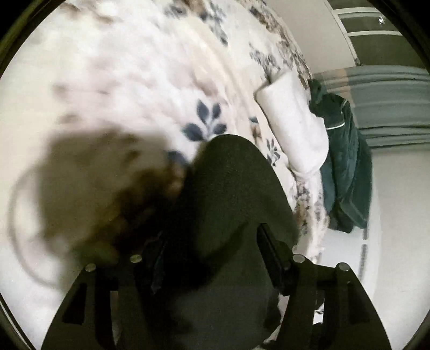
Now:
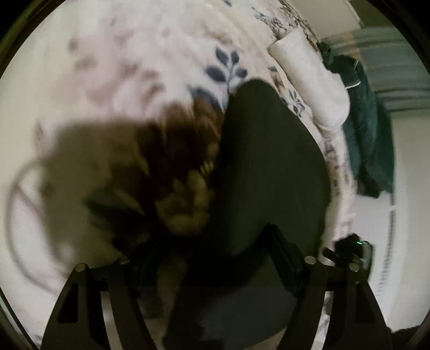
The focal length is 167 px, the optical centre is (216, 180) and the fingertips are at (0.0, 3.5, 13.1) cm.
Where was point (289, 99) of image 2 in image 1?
[264, 150]
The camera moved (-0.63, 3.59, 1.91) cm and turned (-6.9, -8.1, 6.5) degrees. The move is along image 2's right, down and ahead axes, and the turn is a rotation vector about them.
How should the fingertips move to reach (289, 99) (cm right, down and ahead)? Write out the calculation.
Same point in image 1: (264, 150)
Lens distortion: too large to triangulate
Estimated depth ≈ 22.6 cm
Right of the camera ≈ 11.7 cm
Down from the camera ≈ -12.9 cm
Offset = (right, down, depth) − fingertips = (11.7, -12.9, 22.6) − (0.0, 3.5, 13.1) = (11.7, -16.4, 9.5) cm
Between the fingers? no
